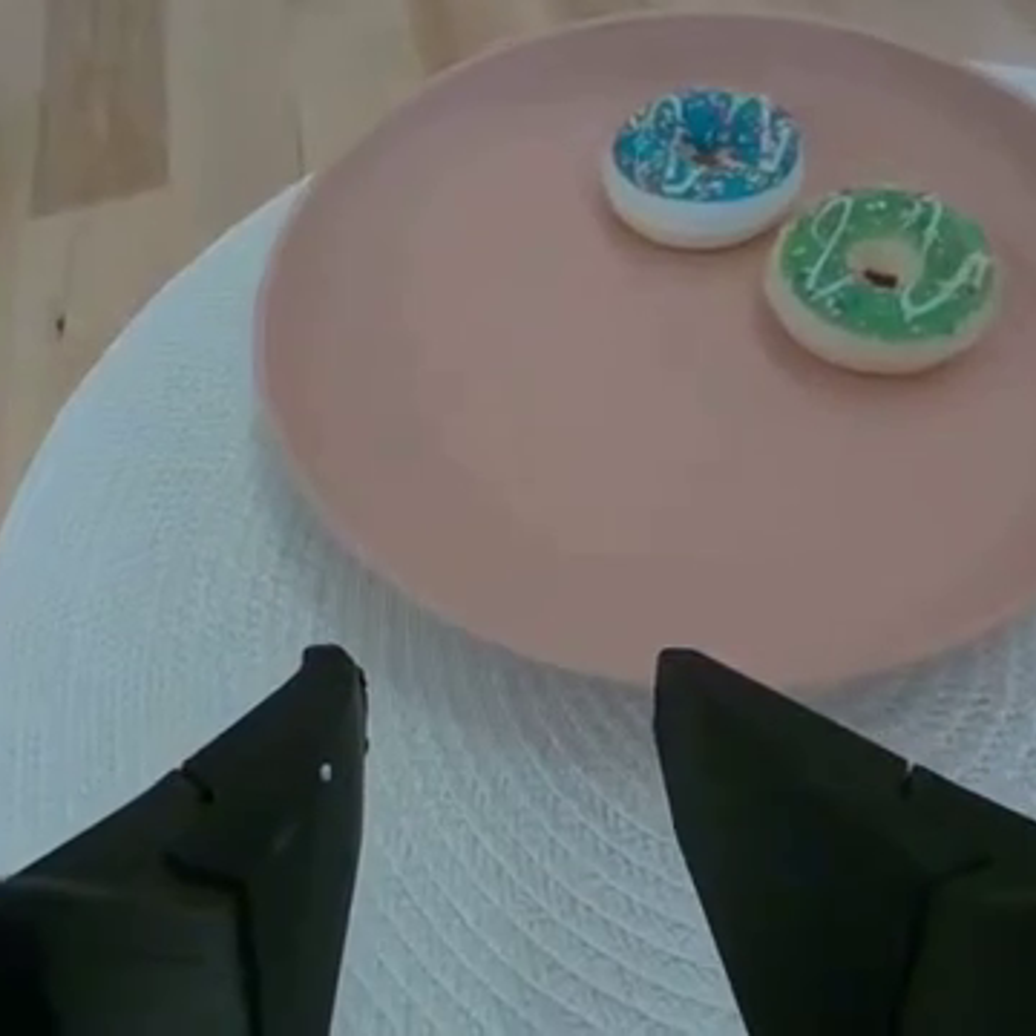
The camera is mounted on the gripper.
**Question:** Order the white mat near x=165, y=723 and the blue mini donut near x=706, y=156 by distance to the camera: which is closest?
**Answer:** The white mat.

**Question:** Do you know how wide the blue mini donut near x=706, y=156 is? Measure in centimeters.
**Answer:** 4.8 centimeters.

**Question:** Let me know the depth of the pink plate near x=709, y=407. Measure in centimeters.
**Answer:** 21.5 centimeters.

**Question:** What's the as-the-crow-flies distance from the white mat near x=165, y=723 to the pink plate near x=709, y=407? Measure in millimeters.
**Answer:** 141 millimeters.

